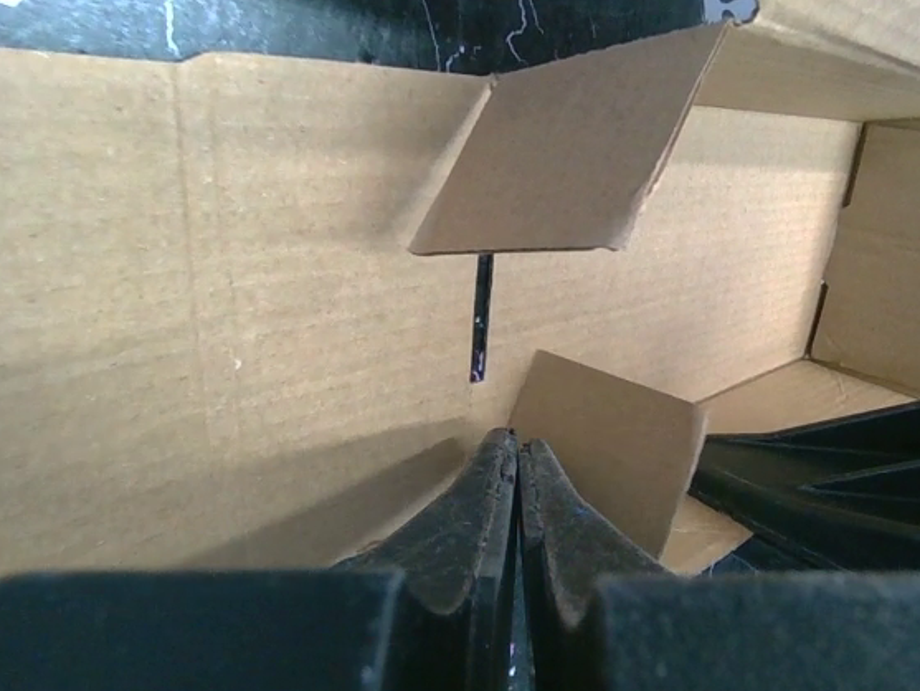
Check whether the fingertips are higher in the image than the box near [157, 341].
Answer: No.
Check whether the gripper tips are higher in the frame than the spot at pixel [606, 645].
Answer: Yes.
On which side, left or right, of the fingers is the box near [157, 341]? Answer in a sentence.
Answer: From the hand's current position, the box is to the left.
